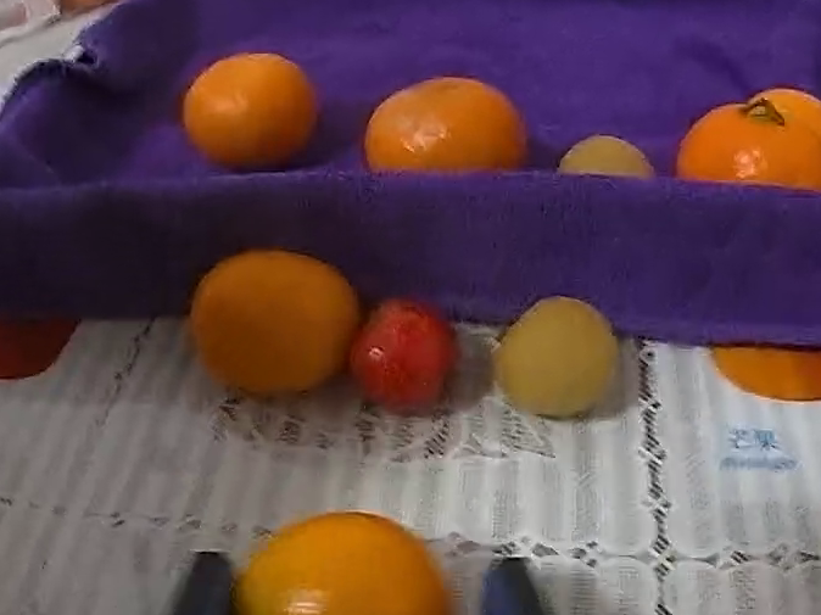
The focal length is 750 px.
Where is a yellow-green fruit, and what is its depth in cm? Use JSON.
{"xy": [559, 356], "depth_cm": 14.6}
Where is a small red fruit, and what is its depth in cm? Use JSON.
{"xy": [403, 351], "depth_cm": 15.2}
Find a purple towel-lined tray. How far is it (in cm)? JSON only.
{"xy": [85, 207], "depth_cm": 17.0}
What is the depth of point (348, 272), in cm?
16.8
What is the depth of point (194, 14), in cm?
29.6
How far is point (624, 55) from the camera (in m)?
0.258
